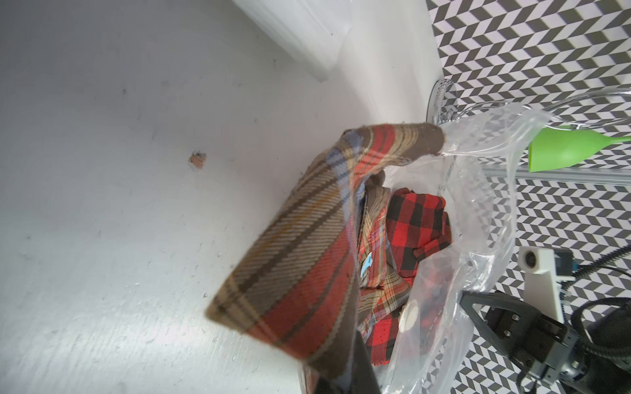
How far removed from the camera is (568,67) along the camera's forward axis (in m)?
0.409

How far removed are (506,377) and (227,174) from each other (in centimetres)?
97.7

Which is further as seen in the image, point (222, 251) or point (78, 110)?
point (222, 251)

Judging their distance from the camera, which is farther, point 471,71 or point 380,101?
point 471,71

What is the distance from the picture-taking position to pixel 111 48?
110 mm

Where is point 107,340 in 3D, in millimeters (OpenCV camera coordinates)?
(-124, 76, 128)

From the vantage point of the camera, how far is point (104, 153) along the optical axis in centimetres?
11.4

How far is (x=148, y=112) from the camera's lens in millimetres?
125

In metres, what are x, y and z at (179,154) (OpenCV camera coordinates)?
(-0.090, -0.028, 0.140)

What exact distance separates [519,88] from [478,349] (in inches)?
29.07

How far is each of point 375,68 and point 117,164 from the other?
1.004ft

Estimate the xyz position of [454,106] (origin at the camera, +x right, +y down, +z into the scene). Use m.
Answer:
(0.318, -0.209, 0.525)

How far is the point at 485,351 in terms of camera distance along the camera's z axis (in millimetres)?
715

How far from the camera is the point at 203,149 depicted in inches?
5.94

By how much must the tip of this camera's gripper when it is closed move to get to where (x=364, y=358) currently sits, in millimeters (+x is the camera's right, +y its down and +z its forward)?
(14, -2, -23)

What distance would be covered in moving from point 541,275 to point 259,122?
0.356m

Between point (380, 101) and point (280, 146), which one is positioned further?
point (380, 101)

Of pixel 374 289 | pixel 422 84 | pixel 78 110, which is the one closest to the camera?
pixel 78 110

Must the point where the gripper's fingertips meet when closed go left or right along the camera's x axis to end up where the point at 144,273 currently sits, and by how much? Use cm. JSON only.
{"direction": "left", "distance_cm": 11.0}

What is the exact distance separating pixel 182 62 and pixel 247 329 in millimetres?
147

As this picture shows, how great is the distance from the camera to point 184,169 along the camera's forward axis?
144 mm

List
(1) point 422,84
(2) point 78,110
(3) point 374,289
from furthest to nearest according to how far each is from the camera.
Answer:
(1) point 422,84 → (3) point 374,289 → (2) point 78,110

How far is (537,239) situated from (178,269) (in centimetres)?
95.1

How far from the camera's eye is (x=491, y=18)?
0.374 m

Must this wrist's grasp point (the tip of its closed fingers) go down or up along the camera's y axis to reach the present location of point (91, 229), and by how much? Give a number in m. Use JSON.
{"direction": "up", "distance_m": 0.036}

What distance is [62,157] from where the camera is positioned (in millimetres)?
103

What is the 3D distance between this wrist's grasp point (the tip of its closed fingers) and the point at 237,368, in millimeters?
165
